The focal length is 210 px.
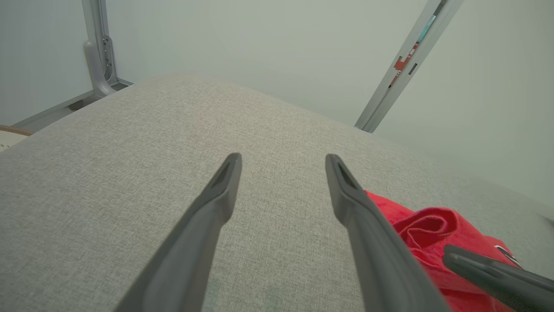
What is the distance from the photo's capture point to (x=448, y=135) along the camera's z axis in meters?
0.72

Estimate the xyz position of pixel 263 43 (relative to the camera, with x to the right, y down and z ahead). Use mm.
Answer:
(-41, -339, 672)

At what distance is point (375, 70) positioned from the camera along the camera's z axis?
0.65 meters

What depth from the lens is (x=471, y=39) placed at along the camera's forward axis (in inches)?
21.87

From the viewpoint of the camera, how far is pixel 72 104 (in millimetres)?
685

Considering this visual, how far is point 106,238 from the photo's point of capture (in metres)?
0.17

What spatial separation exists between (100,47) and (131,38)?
0.12m

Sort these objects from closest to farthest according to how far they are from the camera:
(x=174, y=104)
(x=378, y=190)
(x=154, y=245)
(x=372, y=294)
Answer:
1. (x=372, y=294)
2. (x=154, y=245)
3. (x=378, y=190)
4. (x=174, y=104)

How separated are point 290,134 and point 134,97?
253 millimetres

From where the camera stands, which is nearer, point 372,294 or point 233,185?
point 372,294

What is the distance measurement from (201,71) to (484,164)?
1.10 meters

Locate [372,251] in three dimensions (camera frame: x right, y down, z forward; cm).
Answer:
(2.8, 3.1, 6.2)

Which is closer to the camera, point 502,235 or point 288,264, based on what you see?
point 288,264

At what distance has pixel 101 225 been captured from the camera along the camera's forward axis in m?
0.17

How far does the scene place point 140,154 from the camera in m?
0.23

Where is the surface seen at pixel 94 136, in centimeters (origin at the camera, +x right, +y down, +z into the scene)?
(-21.4, -1.4, 24.0)

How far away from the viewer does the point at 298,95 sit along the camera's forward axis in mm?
744

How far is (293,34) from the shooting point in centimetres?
64.1

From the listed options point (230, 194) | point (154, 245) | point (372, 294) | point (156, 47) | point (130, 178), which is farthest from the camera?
point (156, 47)

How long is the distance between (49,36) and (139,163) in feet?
2.15

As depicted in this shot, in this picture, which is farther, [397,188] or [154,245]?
[397,188]

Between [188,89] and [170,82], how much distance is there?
4.2 centimetres

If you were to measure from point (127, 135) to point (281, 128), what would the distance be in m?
0.21
